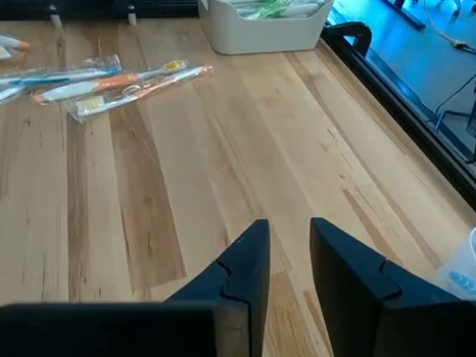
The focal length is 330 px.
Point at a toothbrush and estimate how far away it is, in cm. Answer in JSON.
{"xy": [68, 91], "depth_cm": 39.1}
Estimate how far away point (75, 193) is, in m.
0.307
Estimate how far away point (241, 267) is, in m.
0.070
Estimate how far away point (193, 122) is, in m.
0.394
